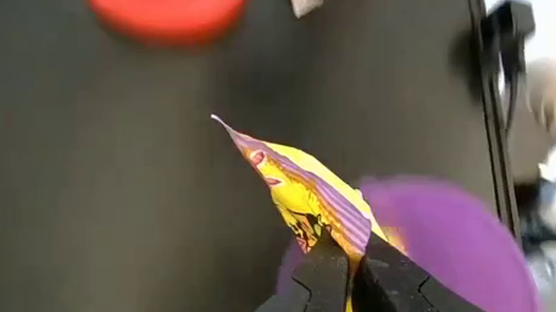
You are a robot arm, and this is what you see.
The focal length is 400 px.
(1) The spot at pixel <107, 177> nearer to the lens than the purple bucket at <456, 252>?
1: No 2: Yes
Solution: 1: No
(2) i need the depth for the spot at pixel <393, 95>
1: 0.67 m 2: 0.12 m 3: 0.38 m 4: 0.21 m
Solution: 3: 0.38 m
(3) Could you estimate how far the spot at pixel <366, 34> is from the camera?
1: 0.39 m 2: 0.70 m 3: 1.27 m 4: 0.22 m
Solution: 1: 0.39 m
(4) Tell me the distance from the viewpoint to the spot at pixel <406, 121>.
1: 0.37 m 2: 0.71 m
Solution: 1: 0.37 m
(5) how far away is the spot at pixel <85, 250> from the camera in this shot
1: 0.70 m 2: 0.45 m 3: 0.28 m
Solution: 3: 0.28 m
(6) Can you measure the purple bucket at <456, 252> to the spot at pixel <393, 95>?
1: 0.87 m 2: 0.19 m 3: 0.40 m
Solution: 2: 0.19 m
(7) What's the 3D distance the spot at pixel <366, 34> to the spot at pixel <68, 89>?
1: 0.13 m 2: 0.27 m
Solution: 2: 0.27 m
